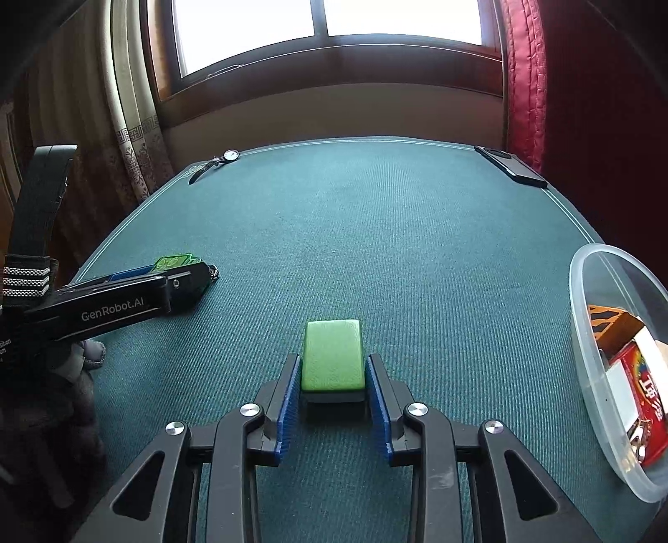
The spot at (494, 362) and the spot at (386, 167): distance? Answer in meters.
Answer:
About 0.287 meters.
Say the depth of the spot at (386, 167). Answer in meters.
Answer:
About 0.316 meters.
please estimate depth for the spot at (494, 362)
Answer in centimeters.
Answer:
About 12.5 centimeters.
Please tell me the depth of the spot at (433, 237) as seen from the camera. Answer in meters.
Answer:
About 0.203 meters.
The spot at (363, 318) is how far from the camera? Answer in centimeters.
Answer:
About 15.6 centimeters.
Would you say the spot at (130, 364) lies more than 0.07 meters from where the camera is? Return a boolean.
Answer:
True
